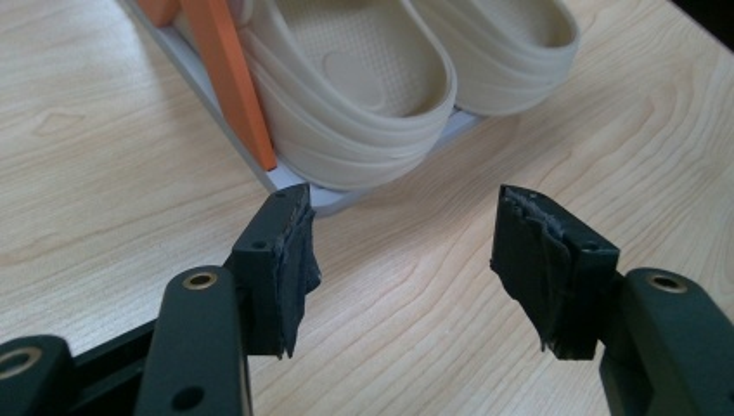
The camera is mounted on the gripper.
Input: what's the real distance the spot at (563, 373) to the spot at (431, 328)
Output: The straight-line distance between the spot at (563, 373) and the spot at (431, 328) is 7.2 centimetres.
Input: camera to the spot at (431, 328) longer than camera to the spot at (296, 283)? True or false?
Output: True
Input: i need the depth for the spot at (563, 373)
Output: The image puts the spot at (563, 373) at a depth of 18.7 centimetres.
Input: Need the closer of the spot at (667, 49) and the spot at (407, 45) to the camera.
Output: The spot at (667, 49) and the spot at (407, 45) differ in depth, and the closer of them is the spot at (407, 45).
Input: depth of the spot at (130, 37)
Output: The distance between the lens and the spot at (130, 37) is 21.1 centimetres.
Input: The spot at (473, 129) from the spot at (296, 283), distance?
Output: Taking depth into account, the spot at (473, 129) and the spot at (296, 283) are 20.1 centimetres apart.
